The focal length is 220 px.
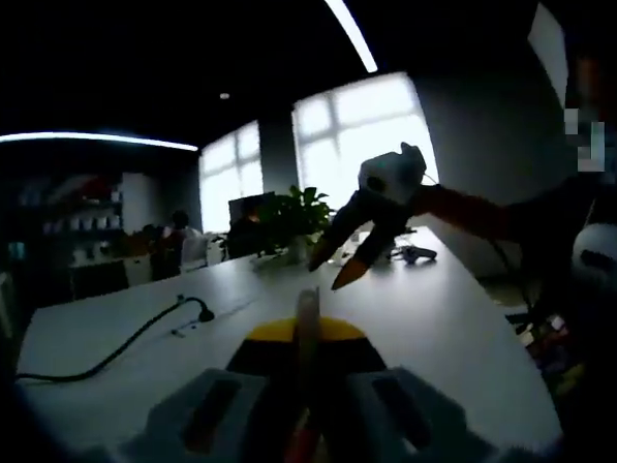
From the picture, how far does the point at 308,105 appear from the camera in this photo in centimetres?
272.1

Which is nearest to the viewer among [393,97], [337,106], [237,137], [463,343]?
[463,343]

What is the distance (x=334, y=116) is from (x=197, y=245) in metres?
2.42

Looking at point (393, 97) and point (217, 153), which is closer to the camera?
point (393, 97)

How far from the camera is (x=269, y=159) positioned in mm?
3113

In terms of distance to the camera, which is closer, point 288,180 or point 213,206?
point 288,180

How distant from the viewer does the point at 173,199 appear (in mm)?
4380

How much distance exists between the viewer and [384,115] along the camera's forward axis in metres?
2.27

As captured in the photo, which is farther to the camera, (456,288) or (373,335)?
(456,288)

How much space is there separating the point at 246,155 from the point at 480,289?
3589 mm

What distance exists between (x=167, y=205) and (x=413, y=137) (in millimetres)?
5072

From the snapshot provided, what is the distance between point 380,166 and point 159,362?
44.5 centimetres

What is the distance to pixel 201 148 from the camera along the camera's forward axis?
390.0 cm

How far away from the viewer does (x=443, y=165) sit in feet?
6.57

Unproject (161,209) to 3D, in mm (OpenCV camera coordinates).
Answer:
(-3383, -476, 4149)

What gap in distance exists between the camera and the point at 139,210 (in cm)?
360.9

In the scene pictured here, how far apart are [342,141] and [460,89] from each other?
1731 millimetres

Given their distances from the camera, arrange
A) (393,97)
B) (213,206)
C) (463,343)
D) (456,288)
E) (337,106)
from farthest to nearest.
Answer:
(213,206)
(337,106)
(393,97)
(456,288)
(463,343)

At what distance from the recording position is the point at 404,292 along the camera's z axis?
0.47m

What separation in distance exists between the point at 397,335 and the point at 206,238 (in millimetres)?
2698

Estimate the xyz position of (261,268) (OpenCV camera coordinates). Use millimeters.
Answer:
(-219, 174, 997)

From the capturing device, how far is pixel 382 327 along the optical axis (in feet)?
1.12

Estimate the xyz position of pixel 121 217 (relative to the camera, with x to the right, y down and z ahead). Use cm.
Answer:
(-381.6, -23.1, 318.5)
